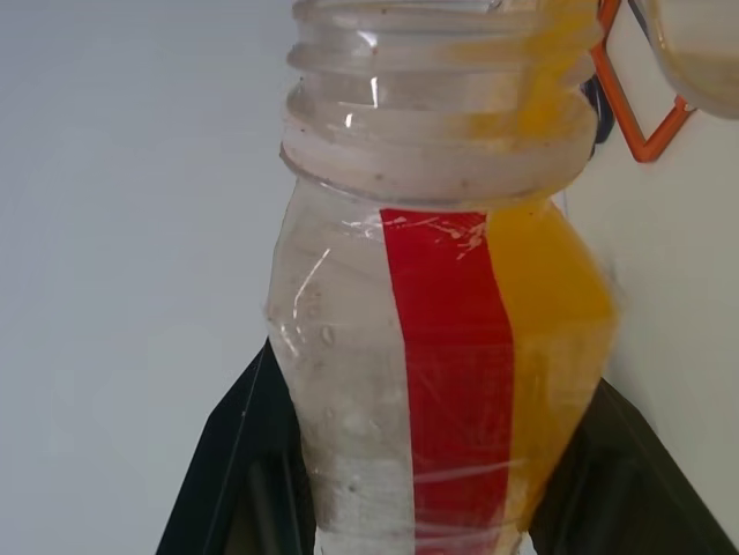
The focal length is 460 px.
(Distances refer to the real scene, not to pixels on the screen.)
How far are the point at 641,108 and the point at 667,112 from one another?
46 mm

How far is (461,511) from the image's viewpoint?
6.5 cm

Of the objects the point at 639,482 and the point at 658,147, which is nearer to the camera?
the point at 639,482

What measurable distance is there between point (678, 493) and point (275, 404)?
5.5 centimetres

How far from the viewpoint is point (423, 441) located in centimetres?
6.2

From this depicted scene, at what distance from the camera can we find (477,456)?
0.06m

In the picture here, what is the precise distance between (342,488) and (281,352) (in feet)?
0.07

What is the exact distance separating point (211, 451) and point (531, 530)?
0.05m

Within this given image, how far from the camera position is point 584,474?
2.46 inches

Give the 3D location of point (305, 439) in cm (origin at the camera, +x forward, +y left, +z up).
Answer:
(6.6, 1.0, -2.3)

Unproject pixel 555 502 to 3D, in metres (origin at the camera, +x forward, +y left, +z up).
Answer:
(0.066, -0.027, -0.032)

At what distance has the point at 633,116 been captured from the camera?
0.41m

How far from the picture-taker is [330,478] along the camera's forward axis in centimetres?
6.7

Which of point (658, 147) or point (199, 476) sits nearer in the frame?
point (199, 476)

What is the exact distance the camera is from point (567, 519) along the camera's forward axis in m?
0.07

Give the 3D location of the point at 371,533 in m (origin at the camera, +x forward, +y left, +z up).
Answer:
(0.068, 0.000, -0.038)

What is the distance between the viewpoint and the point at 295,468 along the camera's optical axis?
64mm

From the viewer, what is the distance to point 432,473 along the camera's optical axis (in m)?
0.06

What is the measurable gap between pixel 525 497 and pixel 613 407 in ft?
0.06
